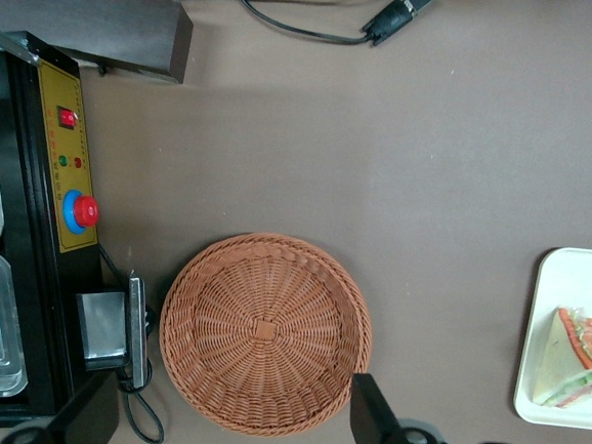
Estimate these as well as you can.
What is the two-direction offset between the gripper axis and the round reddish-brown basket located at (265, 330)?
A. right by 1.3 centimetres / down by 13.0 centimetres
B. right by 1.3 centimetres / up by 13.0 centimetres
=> A. right by 1.3 centimetres / down by 13.0 centimetres
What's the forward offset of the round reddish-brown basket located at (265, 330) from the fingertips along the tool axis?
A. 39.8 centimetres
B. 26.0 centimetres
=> A. 39.8 centimetres
